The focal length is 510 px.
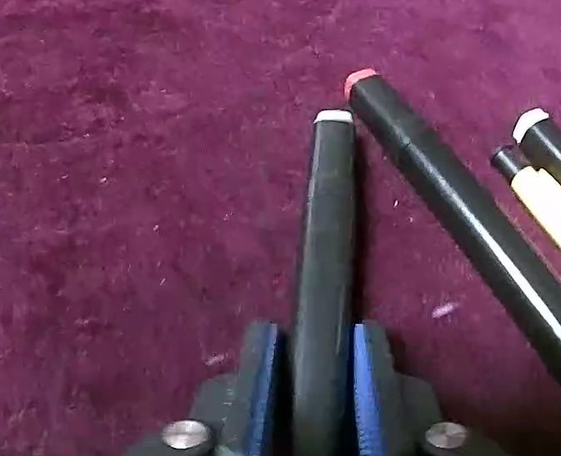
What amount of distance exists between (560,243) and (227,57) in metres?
0.140

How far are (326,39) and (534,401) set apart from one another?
155 mm

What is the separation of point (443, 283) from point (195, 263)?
0.070m

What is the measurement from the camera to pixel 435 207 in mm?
147

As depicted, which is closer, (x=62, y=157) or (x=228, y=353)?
(x=228, y=353)

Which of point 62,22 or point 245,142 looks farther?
point 62,22

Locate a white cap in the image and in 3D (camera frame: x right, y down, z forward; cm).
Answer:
[333,117], at (1.7, -3.5, 16.0)

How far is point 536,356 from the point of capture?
0.411ft

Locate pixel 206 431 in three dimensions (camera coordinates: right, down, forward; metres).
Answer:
(-0.013, 0.035, 0.082)

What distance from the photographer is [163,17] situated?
210 mm

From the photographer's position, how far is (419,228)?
0.488ft

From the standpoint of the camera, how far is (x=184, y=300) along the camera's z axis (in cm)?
13.7

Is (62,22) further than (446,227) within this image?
Yes

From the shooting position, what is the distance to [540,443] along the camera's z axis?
4.41 inches

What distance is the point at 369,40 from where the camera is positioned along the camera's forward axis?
19.8 cm

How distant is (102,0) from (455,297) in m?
0.206

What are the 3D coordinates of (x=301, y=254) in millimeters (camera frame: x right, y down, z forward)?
(5, 7, 133)

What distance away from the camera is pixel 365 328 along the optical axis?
11.3cm
